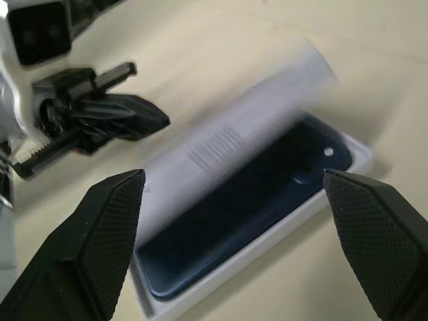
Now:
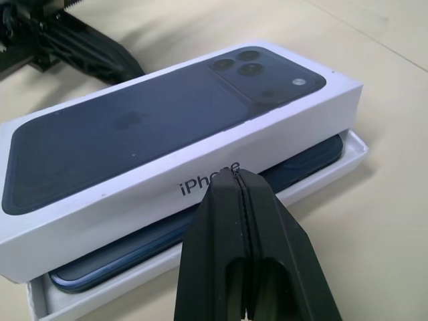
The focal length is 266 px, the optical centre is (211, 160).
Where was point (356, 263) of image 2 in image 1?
hidden
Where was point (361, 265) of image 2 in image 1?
hidden
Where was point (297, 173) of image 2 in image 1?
[318, 188]
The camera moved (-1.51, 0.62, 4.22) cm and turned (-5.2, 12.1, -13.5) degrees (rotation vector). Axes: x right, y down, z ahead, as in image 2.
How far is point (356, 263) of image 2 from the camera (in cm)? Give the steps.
Same point in image 1: hidden, so can't triangulate
Estimated depth ≈ 11.9 cm
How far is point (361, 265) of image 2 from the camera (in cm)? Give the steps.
Same point in image 1: hidden, so can't triangulate
Estimated depth ≈ 11.9 cm
